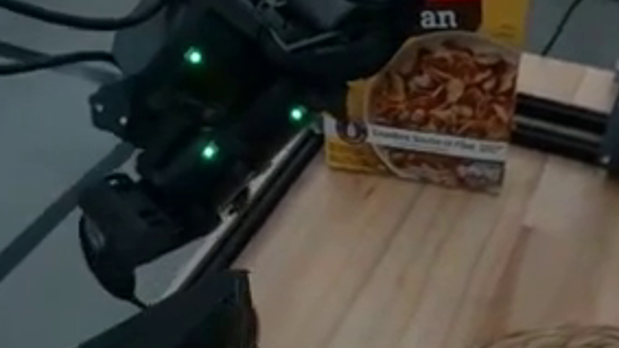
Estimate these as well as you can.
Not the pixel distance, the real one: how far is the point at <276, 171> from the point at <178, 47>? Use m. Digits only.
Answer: 0.394
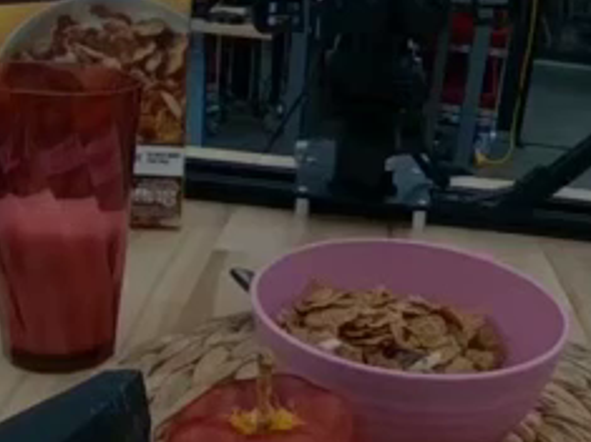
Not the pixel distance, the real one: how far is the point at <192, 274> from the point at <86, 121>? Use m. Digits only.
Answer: 0.212
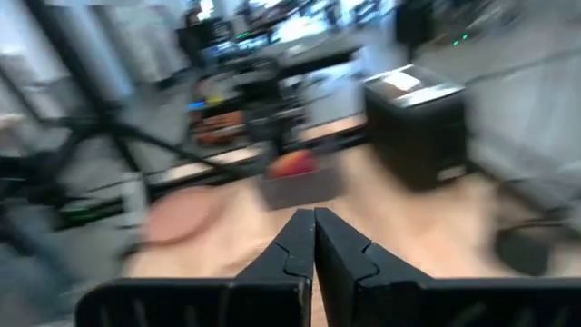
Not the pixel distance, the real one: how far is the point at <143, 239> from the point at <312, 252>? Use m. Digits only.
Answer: 0.689
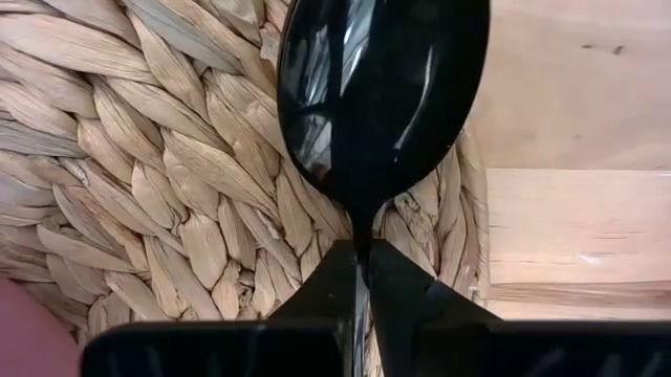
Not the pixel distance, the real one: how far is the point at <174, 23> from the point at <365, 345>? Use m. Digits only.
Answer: 0.109
